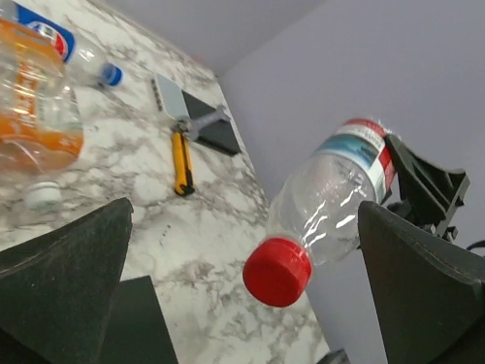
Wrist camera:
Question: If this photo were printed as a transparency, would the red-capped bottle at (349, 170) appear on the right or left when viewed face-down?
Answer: left

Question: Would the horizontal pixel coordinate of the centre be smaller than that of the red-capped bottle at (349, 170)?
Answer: yes

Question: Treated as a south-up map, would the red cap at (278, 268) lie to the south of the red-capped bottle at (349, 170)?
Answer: no

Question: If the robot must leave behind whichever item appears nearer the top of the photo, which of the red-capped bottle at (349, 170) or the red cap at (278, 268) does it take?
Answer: the red cap

